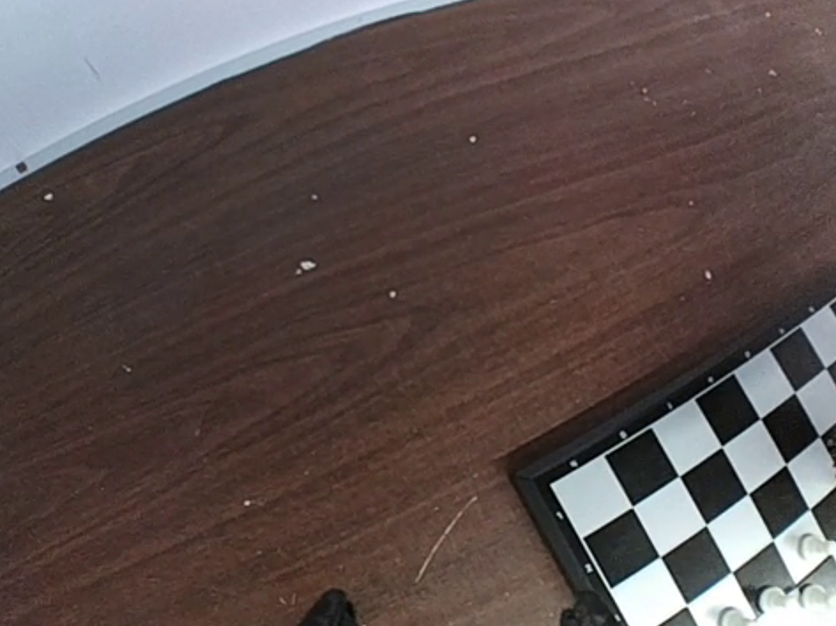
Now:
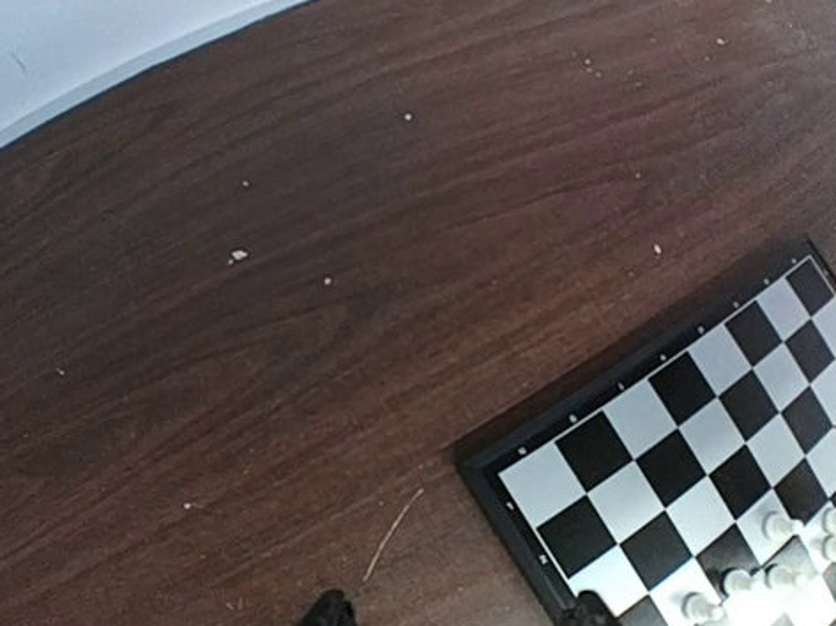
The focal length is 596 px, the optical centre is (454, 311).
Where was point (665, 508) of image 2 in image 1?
[707, 524]
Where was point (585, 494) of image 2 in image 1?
[632, 507]
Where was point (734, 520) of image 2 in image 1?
[772, 539]
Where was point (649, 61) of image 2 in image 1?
[704, 90]
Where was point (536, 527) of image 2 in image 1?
[583, 537]
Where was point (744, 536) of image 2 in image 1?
[781, 555]
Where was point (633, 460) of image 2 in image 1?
[678, 477]
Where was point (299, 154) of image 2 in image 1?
[367, 171]
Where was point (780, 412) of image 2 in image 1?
[820, 437]
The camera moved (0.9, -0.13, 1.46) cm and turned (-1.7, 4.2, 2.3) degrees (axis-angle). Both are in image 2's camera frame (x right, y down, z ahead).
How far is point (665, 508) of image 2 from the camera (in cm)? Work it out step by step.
In image 1: (707, 524)
Lens distortion: too large to triangulate
Depth by eye: about 28.6 cm
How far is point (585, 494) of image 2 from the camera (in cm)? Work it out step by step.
In image 1: (632, 507)
Lens distortion: too large to triangulate
Depth by eye: about 28.5 cm
